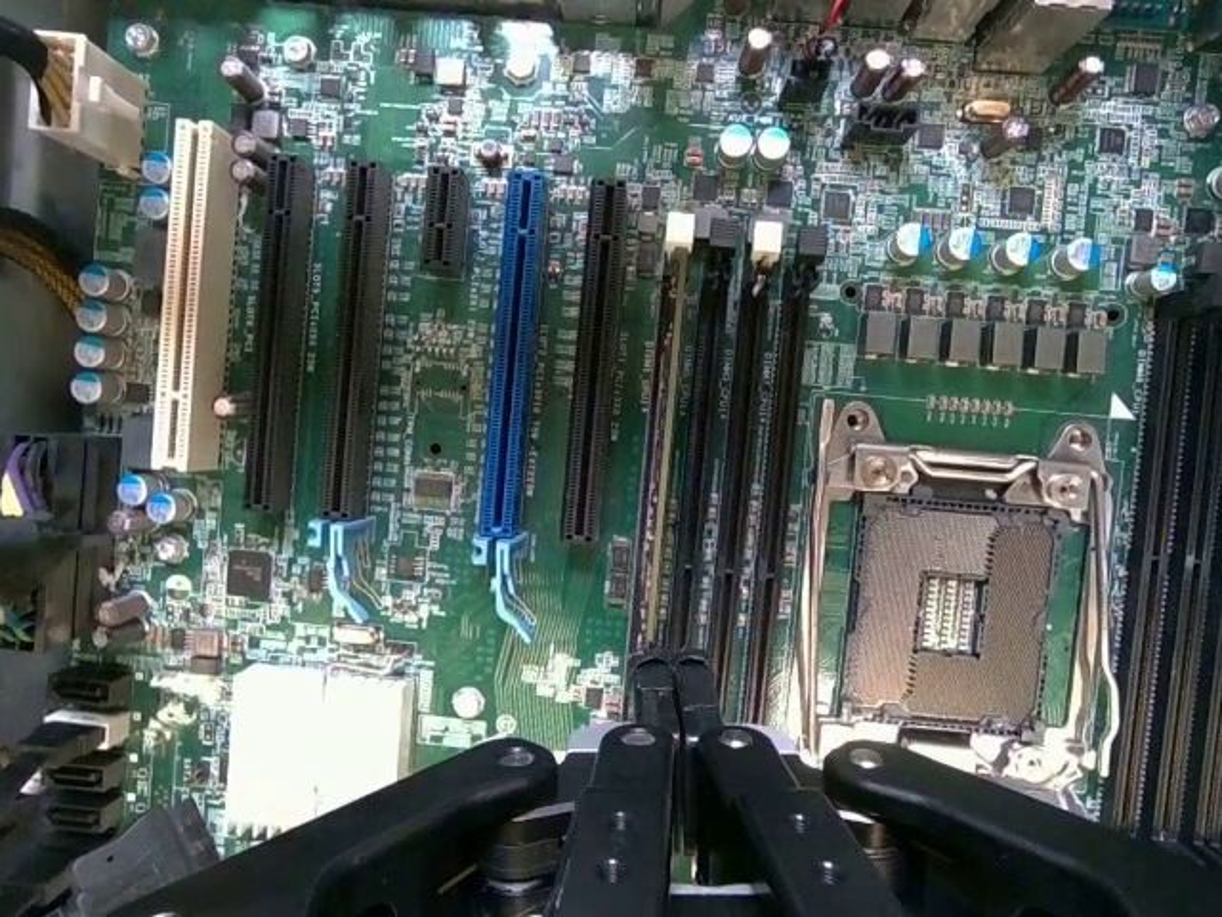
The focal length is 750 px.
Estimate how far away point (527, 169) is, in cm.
19.4
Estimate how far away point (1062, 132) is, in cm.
18.8
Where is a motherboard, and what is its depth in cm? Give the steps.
Pixel: (524, 354)
Opposite edges: (90, 426), (1138, 426)
Apparent span = 1138 - 90 = 1048 px
Real span ≈ 27.3 cm
Distance from the camera = focal length × real span / apparent span = 750 × 27.3 / 1048 = 19.5 cm
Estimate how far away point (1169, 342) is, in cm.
18.5
